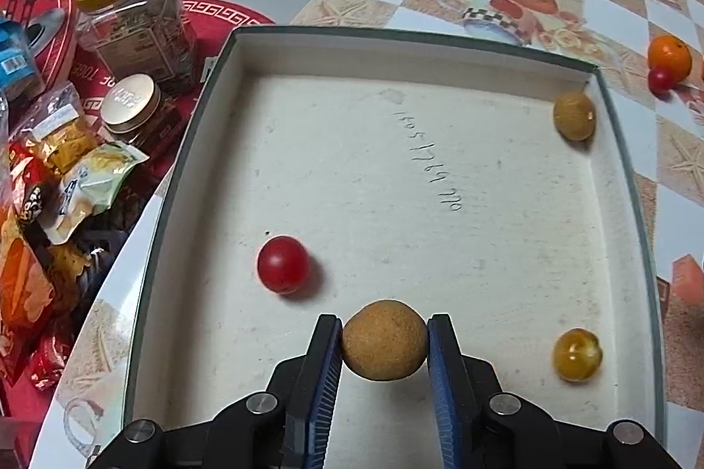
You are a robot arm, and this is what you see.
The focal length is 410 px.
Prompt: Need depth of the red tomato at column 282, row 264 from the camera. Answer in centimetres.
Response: around 15.5 cm

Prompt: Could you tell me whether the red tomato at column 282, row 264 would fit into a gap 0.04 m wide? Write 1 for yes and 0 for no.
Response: 1

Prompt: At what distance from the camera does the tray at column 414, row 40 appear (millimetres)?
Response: around 201 mm

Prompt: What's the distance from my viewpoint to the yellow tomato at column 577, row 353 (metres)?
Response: around 0.146 m

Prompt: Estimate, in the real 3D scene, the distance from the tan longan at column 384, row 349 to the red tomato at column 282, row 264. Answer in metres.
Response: around 0.065 m

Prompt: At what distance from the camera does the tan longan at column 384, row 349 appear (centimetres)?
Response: around 10.6 cm

